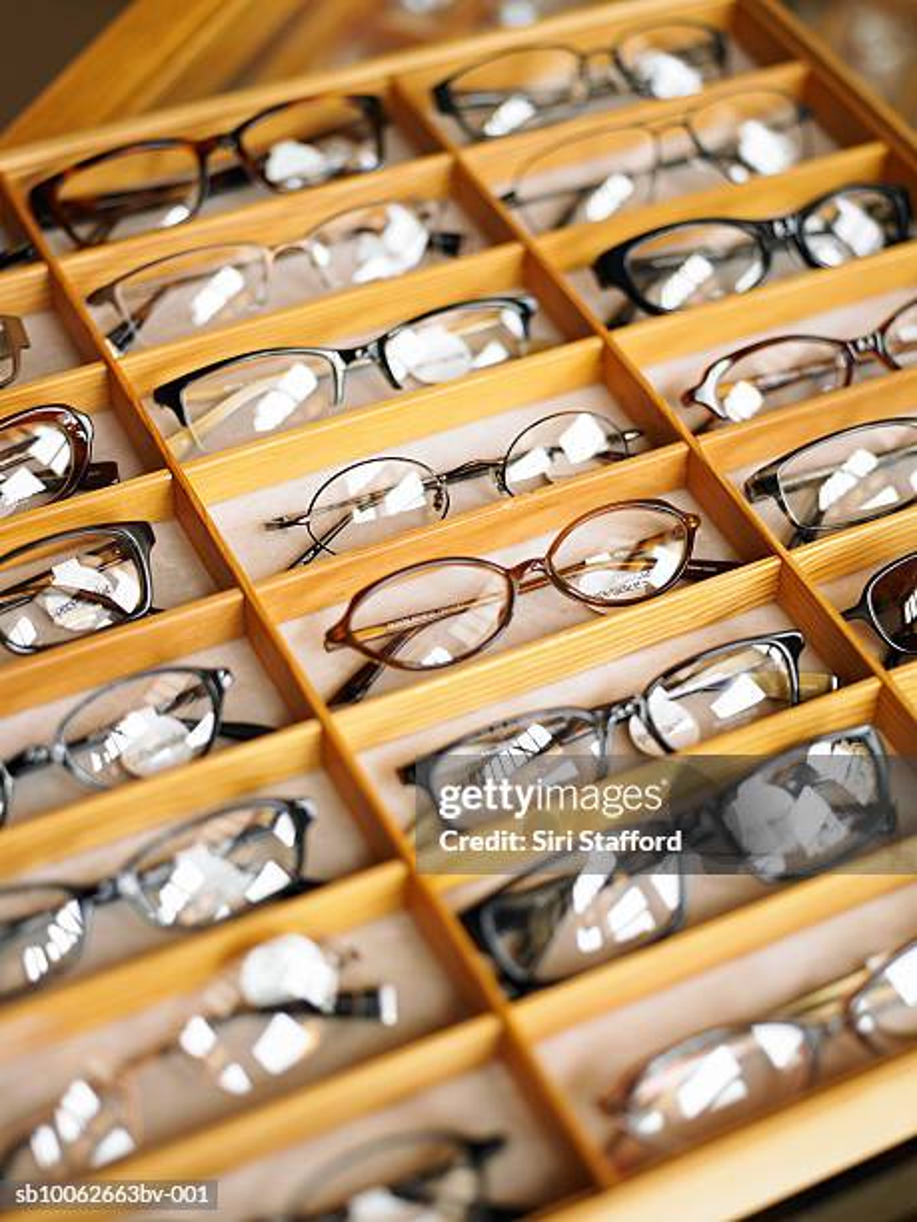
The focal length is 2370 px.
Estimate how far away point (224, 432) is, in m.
0.80
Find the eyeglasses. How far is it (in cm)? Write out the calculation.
Pixel: (642, 717)
Endpoints: (402, 781), (834, 677)
Size in the image = √((834 - 402)² + (781 - 677)²) = 444 px
True size ≈ 13.6 cm
Distance = focal length × true size / size in the image = 2370 × 13.6 / 444 = 72.6 cm
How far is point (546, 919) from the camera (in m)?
0.68
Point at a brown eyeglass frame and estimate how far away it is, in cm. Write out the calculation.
Pixel: (516, 586)
Endpoints: (328, 649), (696, 530)
Size in the image = √((696 - 328)² + (649 - 530)²) = 387 px
True size ≈ 12.3 cm
Distance = focal length × true size / size in the image = 2370 × 12.3 / 387 = 75.3 cm
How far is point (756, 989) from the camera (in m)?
0.68
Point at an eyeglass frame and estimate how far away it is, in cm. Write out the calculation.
Pixel: (702, 845)
Endpoints: (478, 945), (886, 765)
Size in the image = √((886 - 478)² + (945 - 765)²) = 446 px
True size ≈ 13.2 cm
Distance = focal length × true size / size in the image = 2370 × 13.2 / 446 = 70.1 cm
